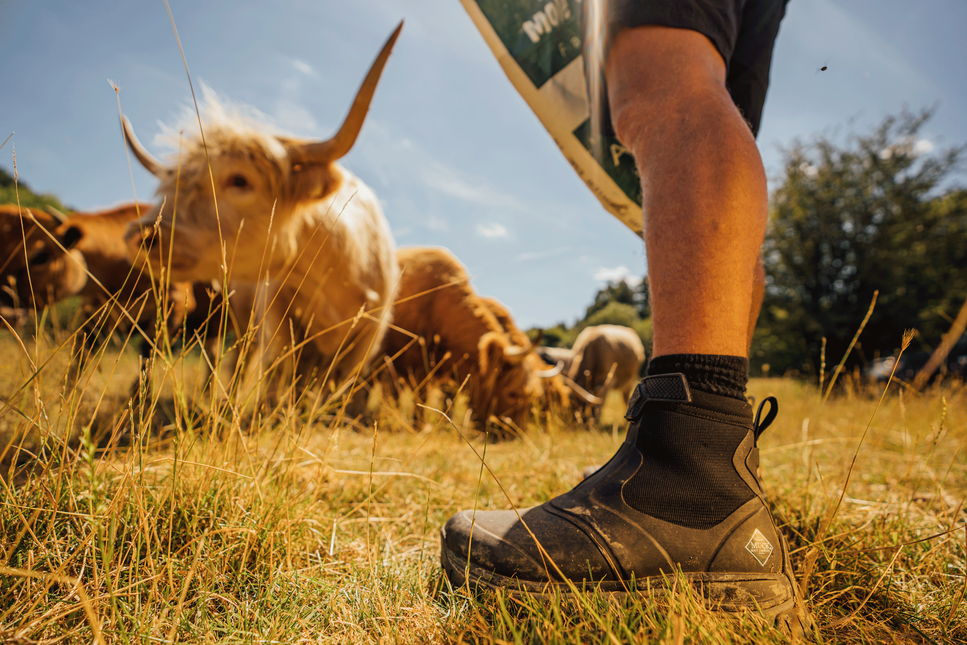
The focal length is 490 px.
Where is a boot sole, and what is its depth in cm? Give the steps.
Position in the image: (710, 588)
Endpoints: (443, 568), (805, 614)
Size in the image = √((805 − 443)² + (614 − 568)²) = 365 px
Physical size ≈ 29.6 cm
Distance = focal length × physical size / size in the image = 490 × 29.6 / 365 = 39.7 cm
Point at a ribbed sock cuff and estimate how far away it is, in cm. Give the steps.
Position in the image: (706, 371)
Endpoints: (649, 362), (747, 379)
Size in the image = √((747 − 649)² + (379 − 362)²) = 99 px
Physical size ≈ 9.0 cm
Distance = focal length × physical size / size in the image = 490 × 9.0 / 99 = 44.5 cm
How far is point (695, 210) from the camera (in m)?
0.443
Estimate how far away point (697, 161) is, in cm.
45.3
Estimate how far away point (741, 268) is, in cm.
44.4
